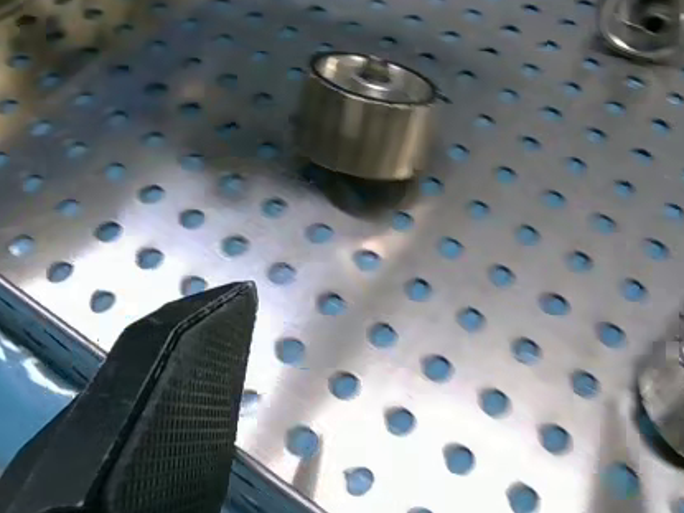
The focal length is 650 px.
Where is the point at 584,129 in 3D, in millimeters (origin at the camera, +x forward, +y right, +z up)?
(190, 73, 38)

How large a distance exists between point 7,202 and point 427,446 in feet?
0.41

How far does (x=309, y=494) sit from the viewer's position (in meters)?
0.13

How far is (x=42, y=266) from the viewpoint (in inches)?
6.45

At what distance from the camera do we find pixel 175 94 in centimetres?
20.0

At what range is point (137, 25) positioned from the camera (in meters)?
0.22

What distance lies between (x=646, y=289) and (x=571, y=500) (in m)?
0.06

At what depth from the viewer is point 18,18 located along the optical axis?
224 millimetres

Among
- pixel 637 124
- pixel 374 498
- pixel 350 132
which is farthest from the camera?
pixel 637 124

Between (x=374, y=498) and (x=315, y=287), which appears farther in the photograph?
(x=315, y=287)

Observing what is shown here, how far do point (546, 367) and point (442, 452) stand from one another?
0.104 feet

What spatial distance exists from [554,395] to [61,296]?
0.12 meters

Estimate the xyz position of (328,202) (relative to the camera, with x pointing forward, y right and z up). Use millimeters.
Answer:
(175, -3, 15)

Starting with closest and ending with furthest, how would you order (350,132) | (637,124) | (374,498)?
1. (374,498)
2. (350,132)
3. (637,124)

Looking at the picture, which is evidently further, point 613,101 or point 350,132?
point 613,101

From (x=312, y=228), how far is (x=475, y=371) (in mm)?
56

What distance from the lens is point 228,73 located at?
20.6cm

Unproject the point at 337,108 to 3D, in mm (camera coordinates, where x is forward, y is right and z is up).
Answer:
(154, -1, 35)

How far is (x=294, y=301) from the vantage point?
157mm

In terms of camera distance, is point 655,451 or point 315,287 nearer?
point 655,451

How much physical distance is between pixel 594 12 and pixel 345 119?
126 millimetres

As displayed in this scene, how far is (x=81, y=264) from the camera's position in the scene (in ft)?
0.54

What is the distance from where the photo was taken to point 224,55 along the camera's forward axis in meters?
0.21
